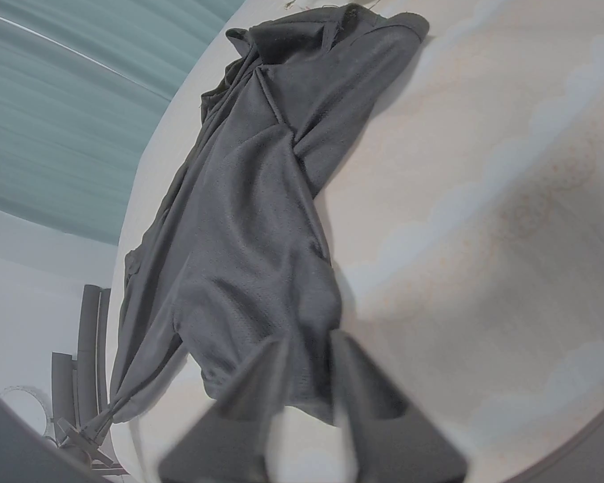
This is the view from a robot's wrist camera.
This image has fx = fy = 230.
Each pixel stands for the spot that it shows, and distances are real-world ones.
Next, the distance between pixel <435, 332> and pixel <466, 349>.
0.013m.
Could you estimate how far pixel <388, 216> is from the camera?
0.101m.
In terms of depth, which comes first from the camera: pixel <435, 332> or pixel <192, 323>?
Pixel <435, 332>.
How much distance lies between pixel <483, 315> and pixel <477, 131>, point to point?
0.075m.
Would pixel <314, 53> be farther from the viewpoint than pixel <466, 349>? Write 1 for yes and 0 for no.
1
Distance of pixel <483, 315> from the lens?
0.067m.
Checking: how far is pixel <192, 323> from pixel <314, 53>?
0.252m.
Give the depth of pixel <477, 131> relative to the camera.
0.077m.
